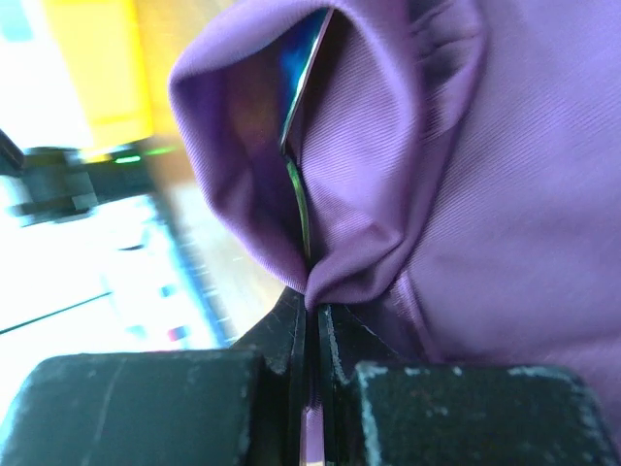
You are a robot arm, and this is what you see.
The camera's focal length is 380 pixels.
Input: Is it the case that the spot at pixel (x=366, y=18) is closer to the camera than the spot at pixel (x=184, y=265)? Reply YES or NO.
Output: YES
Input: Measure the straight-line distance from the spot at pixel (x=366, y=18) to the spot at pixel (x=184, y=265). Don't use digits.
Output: forty-seven centimetres
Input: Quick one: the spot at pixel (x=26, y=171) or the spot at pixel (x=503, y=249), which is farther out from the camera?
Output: the spot at pixel (x=26, y=171)
